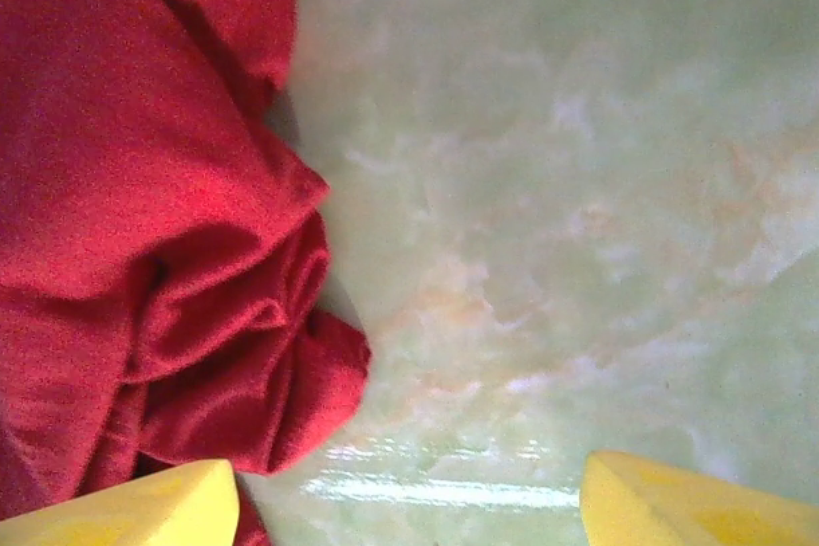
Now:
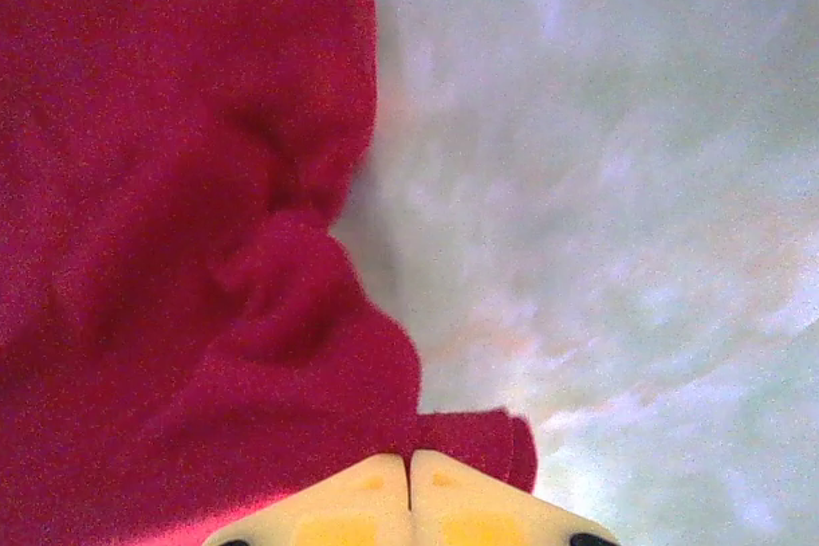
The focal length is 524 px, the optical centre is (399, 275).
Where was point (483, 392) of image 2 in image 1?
[436, 360]
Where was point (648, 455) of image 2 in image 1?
[609, 415]
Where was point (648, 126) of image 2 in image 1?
[603, 58]
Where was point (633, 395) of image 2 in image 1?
[593, 355]
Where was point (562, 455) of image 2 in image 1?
[521, 419]
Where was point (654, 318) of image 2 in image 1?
[614, 275]
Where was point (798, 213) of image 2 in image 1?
[772, 150]
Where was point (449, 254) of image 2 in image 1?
[392, 217]
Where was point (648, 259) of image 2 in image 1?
[605, 211]
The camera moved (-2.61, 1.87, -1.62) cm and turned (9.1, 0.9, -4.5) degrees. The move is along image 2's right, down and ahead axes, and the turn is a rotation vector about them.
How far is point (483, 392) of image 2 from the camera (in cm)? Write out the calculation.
Match in image 1: (436, 360)
Lens distortion: small
Corrected for the turn = (436, 360) rotated by (-9.1, -0.9, 4.5) degrees = (419, 451)
Parallax in x = 419 - 483 = -64 px
Pixels from centre = 419 - 399 = 20 px
Depth = (focal length * move right - pixels from centre * move ahead) / parallax = (524 * (-2.61) - 20 * (-1.62)) / (-64) = (-1367.64 - (-32.4)) / (-64) = -1335.24 / (-64) = 20.9 cm
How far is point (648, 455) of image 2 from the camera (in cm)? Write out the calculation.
Match in image 1: (609, 415)
Lens distortion: small
Corrected for the turn = (609, 415) rotated by (-9.1, -0.9, 4.5) degrees = (596, 525)
Parallax in y = 525 - 455 = 70 px
Pixels from centre = 525 - 275 = 250 px
Depth = (focal length * move down - pixels from centre * move ahead) / parallax = (524 * 1.87 - 250 * (-1.62)) / 70 = (979.88 - (-405)) / 70 = 1384.88 / 70 = 19.8 cm
